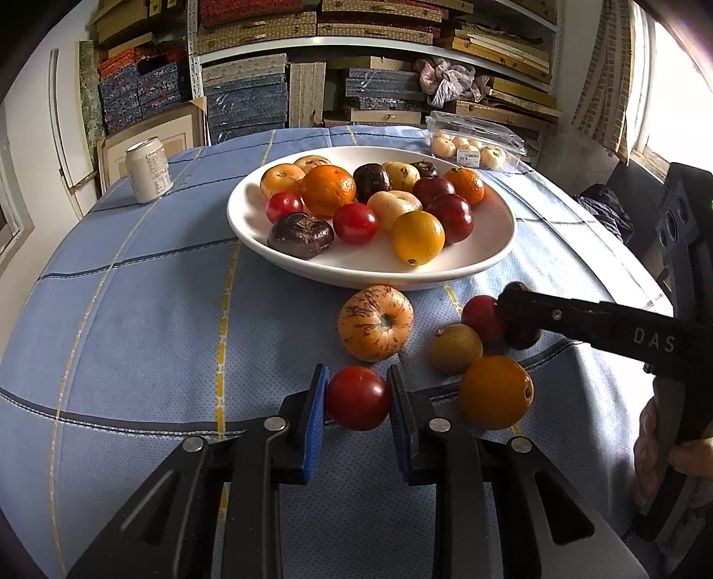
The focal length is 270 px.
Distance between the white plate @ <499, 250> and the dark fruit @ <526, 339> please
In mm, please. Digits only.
68
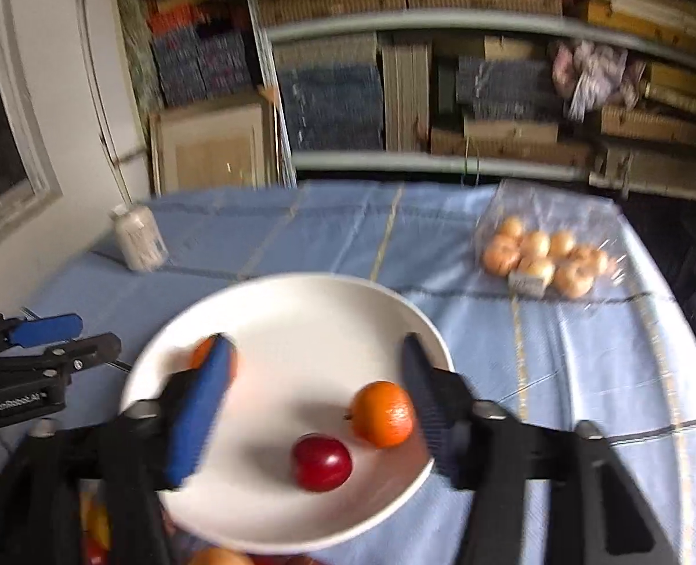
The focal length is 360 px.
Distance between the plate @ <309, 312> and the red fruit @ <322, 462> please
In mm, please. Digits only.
169
